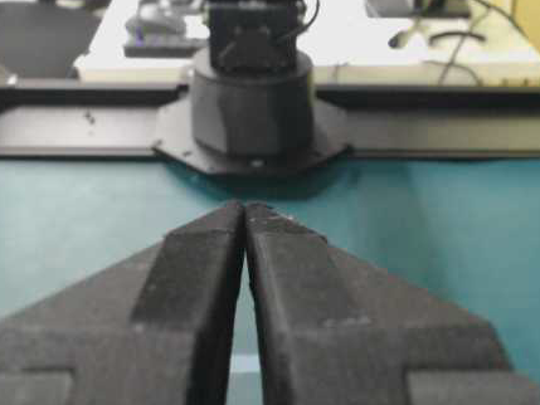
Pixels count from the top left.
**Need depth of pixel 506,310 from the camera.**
52.3 cm

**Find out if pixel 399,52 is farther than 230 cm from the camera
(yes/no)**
no

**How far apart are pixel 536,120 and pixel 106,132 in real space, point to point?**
40.7 cm

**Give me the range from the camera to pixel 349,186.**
65.2 cm

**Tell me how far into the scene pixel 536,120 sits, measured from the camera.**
78.3 cm

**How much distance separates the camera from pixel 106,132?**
75.6 cm

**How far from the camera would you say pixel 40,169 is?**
67.7 cm

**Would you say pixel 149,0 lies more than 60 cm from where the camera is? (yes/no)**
yes

